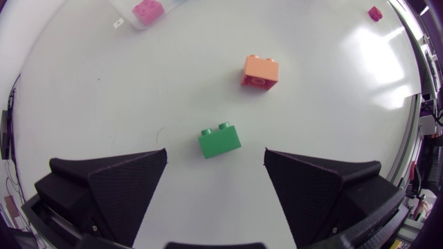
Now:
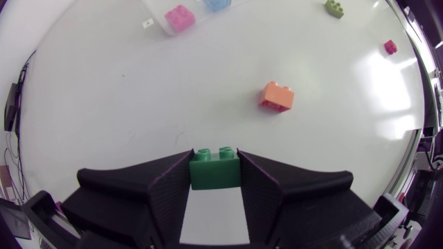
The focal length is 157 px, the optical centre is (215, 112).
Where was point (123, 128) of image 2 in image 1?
[103, 133]
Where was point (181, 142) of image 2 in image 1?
[163, 138]
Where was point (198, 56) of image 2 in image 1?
[170, 44]
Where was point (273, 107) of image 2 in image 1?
[258, 84]
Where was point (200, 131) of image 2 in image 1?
[181, 123]
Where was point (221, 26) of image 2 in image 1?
[192, 11]
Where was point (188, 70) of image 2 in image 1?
[161, 61]
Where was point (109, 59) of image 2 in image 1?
[83, 66]
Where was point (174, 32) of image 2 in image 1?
[144, 25]
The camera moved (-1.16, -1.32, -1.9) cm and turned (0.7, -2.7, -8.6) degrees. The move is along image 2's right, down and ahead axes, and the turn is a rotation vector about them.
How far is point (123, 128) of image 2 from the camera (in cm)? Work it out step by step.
Same point in image 1: (103, 133)
Lens distortion: too large to triangulate
Depth ~ 18.5 cm
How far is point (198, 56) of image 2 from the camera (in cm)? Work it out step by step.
Same point in image 1: (170, 44)
Lens distortion: too large to triangulate
Depth ~ 19.3 cm
